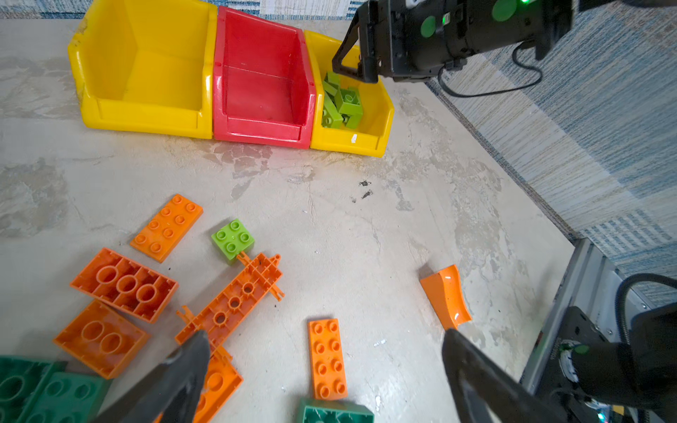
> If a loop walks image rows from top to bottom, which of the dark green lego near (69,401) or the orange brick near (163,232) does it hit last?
The dark green lego.
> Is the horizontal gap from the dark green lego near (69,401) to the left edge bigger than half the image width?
No.
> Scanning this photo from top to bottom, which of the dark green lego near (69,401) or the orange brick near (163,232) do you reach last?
The dark green lego.
